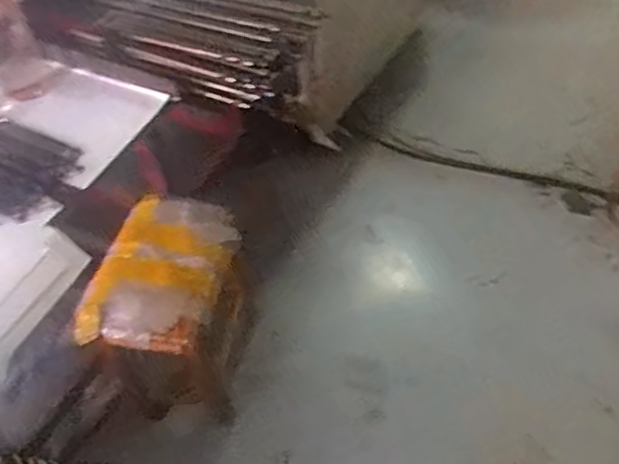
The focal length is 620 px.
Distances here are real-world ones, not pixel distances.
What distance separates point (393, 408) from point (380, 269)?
48.3 cm

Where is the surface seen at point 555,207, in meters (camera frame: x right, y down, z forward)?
(0.769, -0.078, 1.932)

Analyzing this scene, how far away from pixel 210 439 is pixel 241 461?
0.317 feet

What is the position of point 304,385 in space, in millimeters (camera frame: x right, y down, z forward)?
(-13, 404, 1620)

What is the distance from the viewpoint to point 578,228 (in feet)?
6.127

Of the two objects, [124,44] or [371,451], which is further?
[371,451]

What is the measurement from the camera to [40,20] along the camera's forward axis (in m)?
1.077

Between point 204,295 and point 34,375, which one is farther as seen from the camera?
point 34,375

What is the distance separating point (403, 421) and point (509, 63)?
1272mm

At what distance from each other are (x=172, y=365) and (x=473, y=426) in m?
0.766

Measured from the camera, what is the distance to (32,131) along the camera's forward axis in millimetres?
1066

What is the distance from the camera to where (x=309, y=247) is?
6.496 feet

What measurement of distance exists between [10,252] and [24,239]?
29 mm

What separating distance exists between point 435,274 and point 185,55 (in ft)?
3.470

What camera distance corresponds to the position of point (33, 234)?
911 mm

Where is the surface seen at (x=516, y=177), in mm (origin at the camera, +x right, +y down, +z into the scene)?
(678, -178, 2026)

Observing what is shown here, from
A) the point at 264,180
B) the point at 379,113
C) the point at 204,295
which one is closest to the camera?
the point at 204,295

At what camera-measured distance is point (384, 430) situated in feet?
5.128

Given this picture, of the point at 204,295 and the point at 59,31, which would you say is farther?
the point at 204,295

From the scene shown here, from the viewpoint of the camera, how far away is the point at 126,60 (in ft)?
3.767

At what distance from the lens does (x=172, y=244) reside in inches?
53.18

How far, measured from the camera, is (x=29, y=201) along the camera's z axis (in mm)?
950

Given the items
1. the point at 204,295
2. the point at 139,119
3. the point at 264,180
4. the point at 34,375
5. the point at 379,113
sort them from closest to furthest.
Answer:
the point at 139,119 → the point at 204,295 → the point at 34,375 → the point at 264,180 → the point at 379,113
